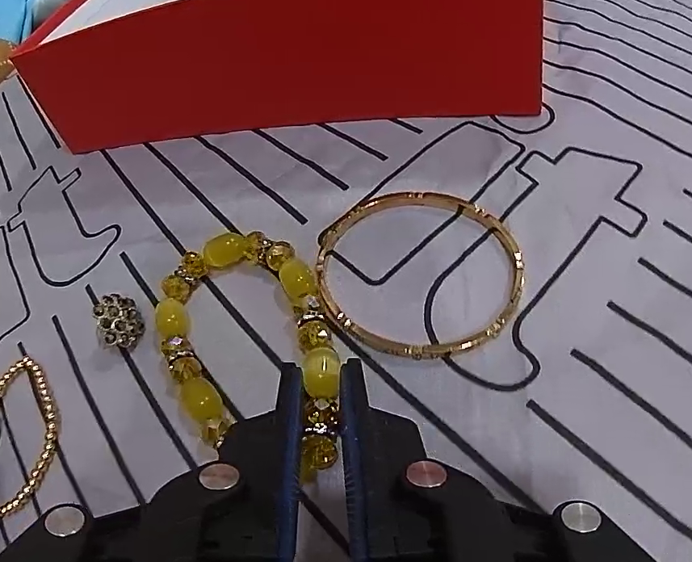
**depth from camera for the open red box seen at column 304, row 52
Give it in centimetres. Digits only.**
16.6

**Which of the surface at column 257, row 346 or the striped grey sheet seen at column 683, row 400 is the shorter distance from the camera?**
striped grey sheet seen at column 683, row 400

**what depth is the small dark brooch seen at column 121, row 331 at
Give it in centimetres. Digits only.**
14.8

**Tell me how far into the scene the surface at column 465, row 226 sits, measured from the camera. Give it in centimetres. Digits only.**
15.3

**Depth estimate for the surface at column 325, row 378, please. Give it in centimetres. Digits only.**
12.8

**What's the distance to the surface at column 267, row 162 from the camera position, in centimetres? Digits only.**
18.8

